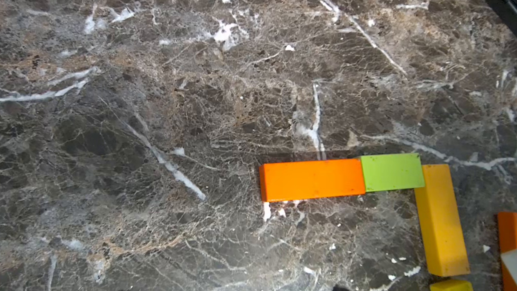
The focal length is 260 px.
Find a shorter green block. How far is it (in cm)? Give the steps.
Position in the image: (389, 171)
Opposite edges: (391, 154), (394, 189)
Size in pixels = √((394 - 391)² + (189 - 154)²) = 35 px
Physical size ≈ 2.9 cm
Depth = focal length × physical size / size in pixels = 260 × 2.9 / 35 = 21.5 cm
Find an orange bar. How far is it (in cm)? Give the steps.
Position in the image: (312, 178)
Opposite edges: (260, 183), (363, 175)
Size in pixels = √((363 - 260)² + (183 - 175)²) = 103 px
Physical size ≈ 9.1 cm
Depth = focal length × physical size / size in pixels = 260 × 9.1 / 103 = 23.0 cm
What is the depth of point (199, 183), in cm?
21.2
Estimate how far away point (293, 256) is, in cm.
21.5
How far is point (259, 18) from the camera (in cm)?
25.1
